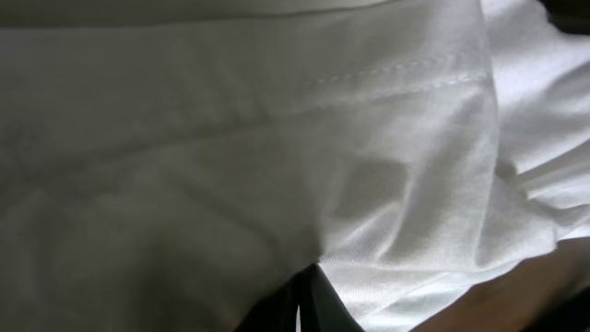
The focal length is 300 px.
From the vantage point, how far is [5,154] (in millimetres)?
65

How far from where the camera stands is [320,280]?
0.074 metres

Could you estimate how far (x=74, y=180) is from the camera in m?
0.070

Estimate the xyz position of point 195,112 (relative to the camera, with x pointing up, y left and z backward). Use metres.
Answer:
(0.015, 0.027, -0.080)

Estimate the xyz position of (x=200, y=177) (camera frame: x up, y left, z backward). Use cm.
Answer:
(-0.3, 2.6, -8.2)

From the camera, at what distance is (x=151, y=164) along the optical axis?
0.076m

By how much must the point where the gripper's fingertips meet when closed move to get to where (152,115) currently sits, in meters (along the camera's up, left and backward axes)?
(0.047, 0.036, 0.019)

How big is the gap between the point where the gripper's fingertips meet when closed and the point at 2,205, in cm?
7.5

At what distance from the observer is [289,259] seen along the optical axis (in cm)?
9.7

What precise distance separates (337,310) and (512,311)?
302mm

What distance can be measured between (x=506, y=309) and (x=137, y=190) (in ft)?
1.039

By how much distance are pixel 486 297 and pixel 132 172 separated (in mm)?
251

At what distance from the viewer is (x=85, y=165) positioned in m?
0.070

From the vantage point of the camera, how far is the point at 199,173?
8.1 cm

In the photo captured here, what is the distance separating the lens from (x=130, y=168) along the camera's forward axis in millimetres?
75

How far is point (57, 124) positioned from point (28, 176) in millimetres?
13

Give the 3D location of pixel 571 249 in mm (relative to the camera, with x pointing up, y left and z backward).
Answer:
(-74, -243, -263)

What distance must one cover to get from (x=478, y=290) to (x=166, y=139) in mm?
223

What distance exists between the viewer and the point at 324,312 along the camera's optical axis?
0.060m

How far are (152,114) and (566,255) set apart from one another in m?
0.349
